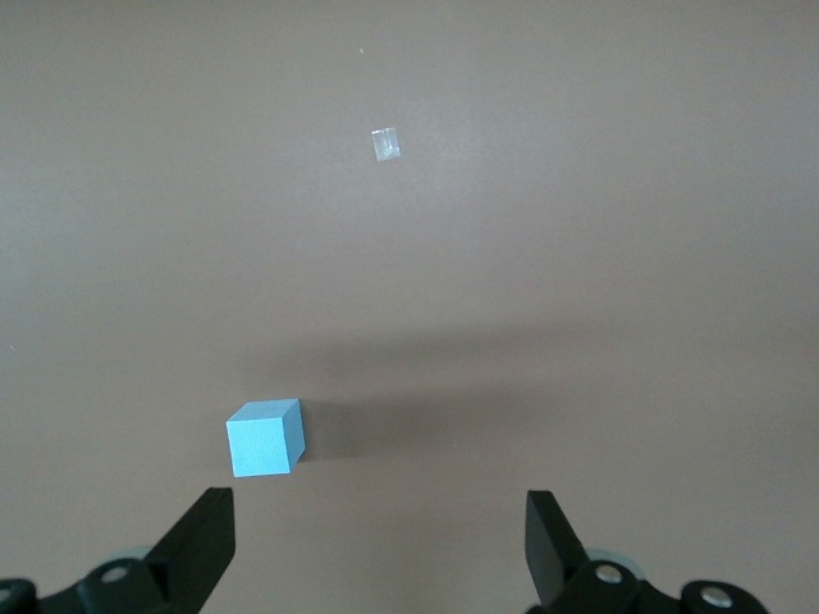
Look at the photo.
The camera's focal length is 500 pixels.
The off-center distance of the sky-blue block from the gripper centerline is 13.9 cm left.
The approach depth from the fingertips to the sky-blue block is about 32.1 cm.
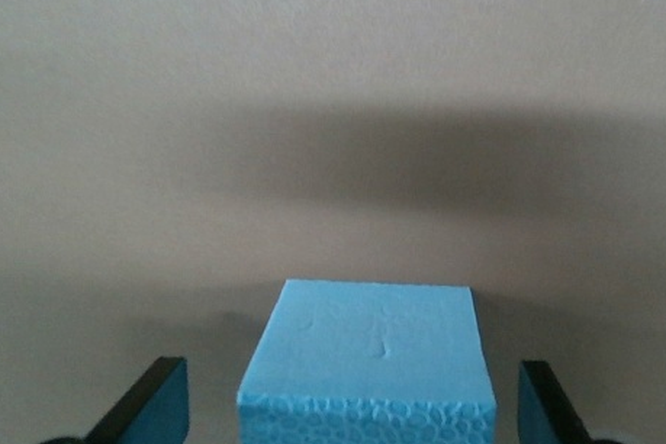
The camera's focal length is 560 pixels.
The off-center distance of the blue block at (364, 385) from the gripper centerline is 0.5 cm right.
